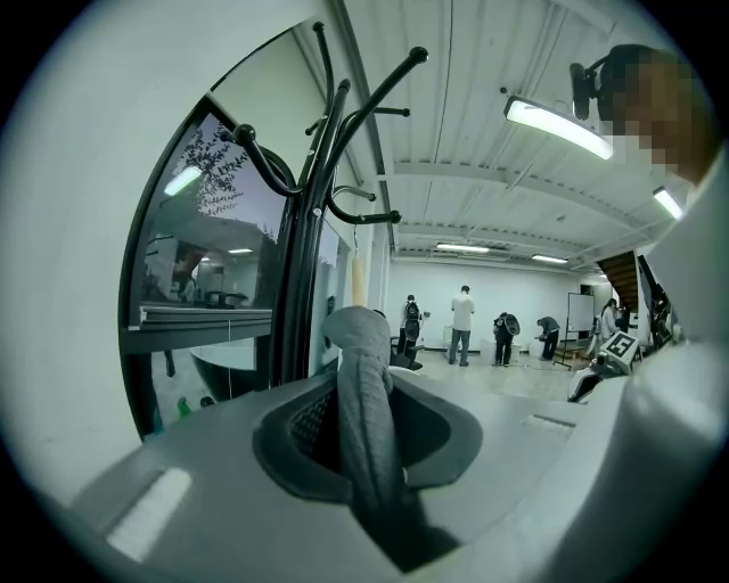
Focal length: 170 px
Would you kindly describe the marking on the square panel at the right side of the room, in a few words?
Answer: A black-and-white blocky pattern
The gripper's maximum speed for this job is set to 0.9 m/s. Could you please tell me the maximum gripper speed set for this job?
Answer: 0.9 m/s
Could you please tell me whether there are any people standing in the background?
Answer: Yes, there are several.
Estimate how far from the lens the point at (371, 147) is. [cm] Reply in plain English.
Answer: Approximately 132.8 centimeters.
Which lies at a shorter distance from the camera: the point at (250, 364) or the point at (411, 270)? Reply in plain English.
Answer: The closer one is the point at (250, 364).
Along the viewing direction, how far away is the black tubular metal coat rack located at (305, 256)? [cm] Reply in plain English.
Answer: The black tubular metal coat rack located at (305, 256) sits about 19.4 centimeters away.
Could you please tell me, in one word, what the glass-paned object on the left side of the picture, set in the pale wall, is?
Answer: Window
